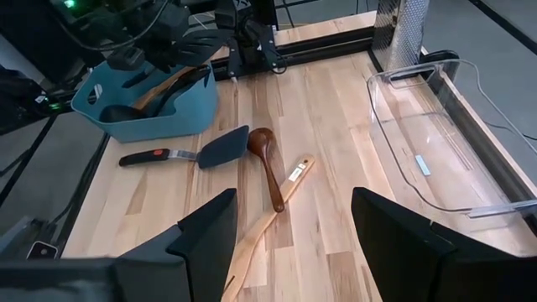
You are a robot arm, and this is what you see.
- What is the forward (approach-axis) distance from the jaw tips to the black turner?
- 39 cm
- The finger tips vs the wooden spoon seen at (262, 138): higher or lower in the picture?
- lower
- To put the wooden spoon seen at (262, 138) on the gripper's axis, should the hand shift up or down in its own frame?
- down
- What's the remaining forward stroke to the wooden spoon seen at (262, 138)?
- 41 cm
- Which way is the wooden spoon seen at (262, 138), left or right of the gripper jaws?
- left
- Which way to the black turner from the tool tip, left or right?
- left
